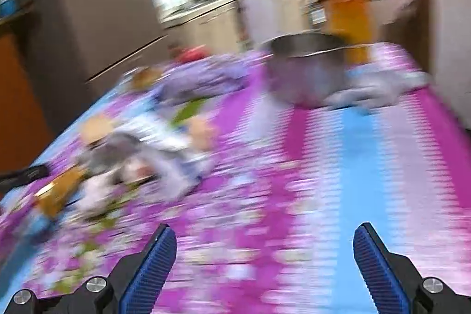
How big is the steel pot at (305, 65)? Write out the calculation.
True span: about 12.3 cm
Edge pixels: (265, 66), (346, 72)
Span in the image = sqrt((346 - 265)^2 + (72 - 66)^2) = 81 px
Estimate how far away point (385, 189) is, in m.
0.268
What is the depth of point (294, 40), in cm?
47.3
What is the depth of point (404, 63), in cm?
52.3
